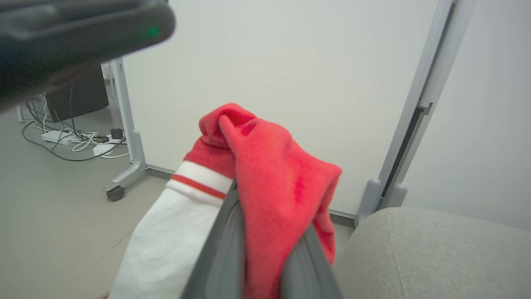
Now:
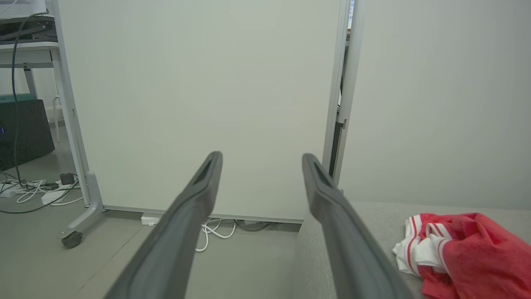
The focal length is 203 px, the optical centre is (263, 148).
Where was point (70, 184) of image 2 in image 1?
[119, 139]
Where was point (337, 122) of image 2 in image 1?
[419, 106]
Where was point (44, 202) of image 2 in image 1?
[95, 153]
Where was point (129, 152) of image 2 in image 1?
[172, 114]
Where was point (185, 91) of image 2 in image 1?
[235, 50]
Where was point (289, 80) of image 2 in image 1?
[365, 44]
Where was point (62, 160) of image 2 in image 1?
[115, 115]
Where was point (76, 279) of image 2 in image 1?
[114, 232]
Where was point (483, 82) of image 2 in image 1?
out of view
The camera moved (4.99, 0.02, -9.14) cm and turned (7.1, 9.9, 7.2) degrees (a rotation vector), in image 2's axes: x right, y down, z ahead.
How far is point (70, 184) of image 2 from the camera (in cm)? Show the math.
In image 1: (119, 139)
Lens distortion: too large to triangulate
Depth by eye ≈ 117.6 cm
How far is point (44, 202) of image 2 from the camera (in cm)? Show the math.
In image 1: (95, 153)
Lens distortion: too large to triangulate
Depth by eye ≈ 101.3 cm
